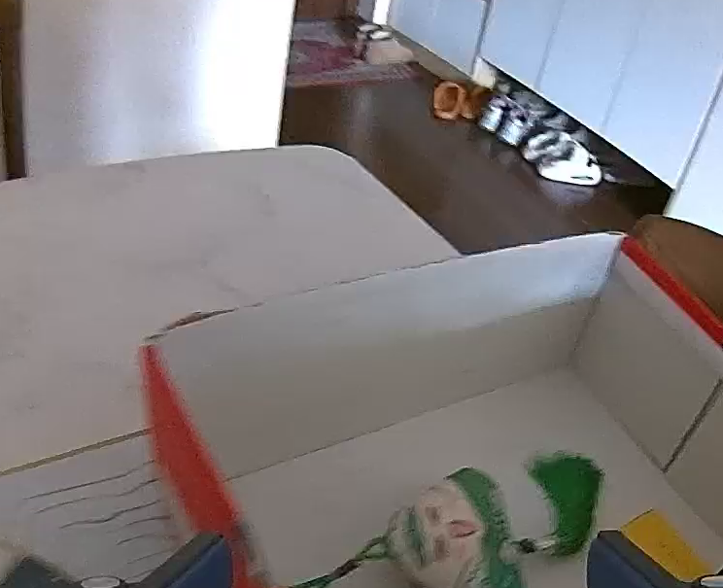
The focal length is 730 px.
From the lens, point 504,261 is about 37.3 centimetres away.
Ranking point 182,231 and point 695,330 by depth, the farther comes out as point 182,231.
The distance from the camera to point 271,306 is 30.9 centimetres.
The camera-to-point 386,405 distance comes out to 39.4 centimetres.
